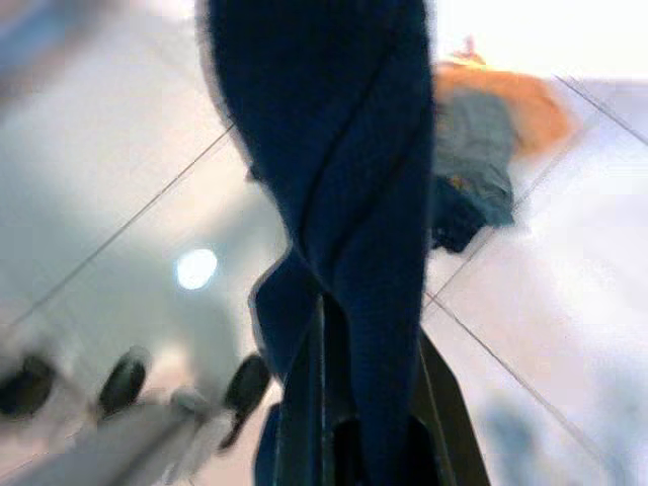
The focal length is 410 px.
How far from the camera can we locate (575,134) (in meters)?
0.776

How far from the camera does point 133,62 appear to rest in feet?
2.942

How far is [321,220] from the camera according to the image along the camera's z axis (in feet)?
0.213

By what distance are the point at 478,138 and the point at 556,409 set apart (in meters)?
0.507

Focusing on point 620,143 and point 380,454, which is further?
point 620,143

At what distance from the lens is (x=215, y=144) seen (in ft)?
2.767

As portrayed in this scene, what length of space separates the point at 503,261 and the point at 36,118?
100.8cm

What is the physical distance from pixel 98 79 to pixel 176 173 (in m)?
0.294

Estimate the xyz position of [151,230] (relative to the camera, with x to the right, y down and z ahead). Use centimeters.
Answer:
(-34.6, -1.3, 82.0)

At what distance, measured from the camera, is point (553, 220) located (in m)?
0.769

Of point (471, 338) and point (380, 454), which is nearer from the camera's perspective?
point (380, 454)

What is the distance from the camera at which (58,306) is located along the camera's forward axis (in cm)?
80.5

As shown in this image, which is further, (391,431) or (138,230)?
(138,230)

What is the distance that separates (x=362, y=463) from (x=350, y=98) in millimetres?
57

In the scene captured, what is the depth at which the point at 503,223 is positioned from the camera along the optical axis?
76.8 centimetres

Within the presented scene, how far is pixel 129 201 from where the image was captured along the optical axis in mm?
837

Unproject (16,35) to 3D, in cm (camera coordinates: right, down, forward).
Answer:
(-67.9, -44.4, 90.8)

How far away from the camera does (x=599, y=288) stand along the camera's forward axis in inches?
29.60

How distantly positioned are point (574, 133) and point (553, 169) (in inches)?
3.05

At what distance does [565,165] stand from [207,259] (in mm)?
716

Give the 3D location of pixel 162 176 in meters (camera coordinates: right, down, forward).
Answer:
(-0.330, -0.123, 0.837)
